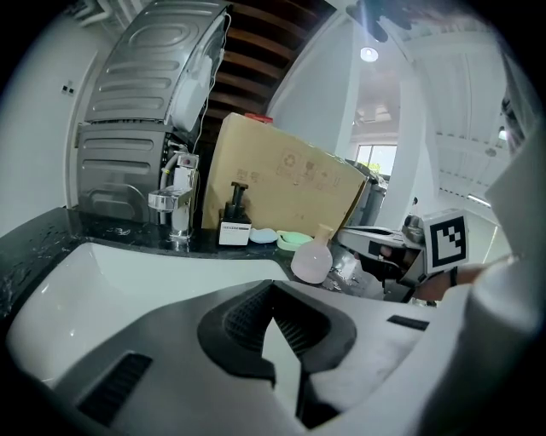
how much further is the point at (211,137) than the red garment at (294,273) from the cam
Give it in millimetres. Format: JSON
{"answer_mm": null}
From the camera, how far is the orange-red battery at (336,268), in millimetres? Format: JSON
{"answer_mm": null}
I wonder if the point at (334,104) is further away from the camera than the point at (237,212). Format: JSON
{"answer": true}
How far off is the bottle at (311,260) from whoever took this picture, in millimetres? Format: JSON
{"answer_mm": 228}
